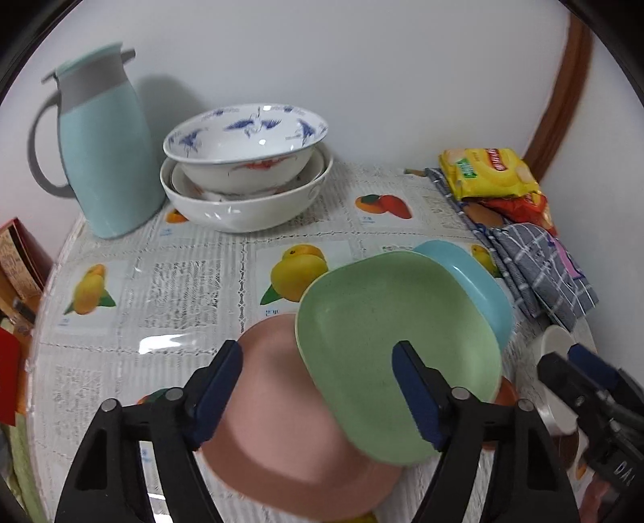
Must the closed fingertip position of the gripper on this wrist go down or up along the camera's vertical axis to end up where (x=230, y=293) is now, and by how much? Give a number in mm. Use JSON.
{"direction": "up", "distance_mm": 23}

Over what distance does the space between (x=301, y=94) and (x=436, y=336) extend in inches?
13.88

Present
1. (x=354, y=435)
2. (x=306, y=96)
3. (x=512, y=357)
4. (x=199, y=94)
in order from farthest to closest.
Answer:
(x=306, y=96) > (x=199, y=94) > (x=512, y=357) > (x=354, y=435)

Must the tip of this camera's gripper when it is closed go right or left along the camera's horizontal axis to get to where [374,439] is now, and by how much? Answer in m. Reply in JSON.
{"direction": "right", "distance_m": 0.034}

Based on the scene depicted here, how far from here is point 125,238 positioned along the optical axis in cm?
23.7

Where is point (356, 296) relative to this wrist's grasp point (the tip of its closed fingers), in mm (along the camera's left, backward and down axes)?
(-29, -52, -23)

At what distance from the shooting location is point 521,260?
0.796 feet

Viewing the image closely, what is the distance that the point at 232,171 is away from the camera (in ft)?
0.613

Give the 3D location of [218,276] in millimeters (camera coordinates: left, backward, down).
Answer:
(95, -225, -4)

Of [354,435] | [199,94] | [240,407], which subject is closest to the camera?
[354,435]

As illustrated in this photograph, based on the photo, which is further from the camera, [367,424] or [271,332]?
[271,332]

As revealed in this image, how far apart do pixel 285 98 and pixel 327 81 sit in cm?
6.6

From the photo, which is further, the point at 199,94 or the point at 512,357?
the point at 199,94

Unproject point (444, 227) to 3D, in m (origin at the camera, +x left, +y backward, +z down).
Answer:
(-0.182, -0.318, -0.077)

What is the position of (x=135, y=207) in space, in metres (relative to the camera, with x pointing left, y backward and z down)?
(0.222, -0.233, -0.089)

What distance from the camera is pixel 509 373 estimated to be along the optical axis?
0.652 feet

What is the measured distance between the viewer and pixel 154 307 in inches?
7.70

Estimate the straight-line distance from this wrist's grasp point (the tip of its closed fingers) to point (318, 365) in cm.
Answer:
2.2

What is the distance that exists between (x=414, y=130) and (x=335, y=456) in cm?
47.7

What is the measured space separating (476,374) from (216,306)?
222 millimetres

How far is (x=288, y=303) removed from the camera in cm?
21.5

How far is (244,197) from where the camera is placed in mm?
216

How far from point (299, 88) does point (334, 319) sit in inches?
12.68

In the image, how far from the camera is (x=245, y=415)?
15.6cm

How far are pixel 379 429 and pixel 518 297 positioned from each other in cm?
27.2

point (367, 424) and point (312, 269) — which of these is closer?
point (367, 424)

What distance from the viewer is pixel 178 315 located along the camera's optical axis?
196mm
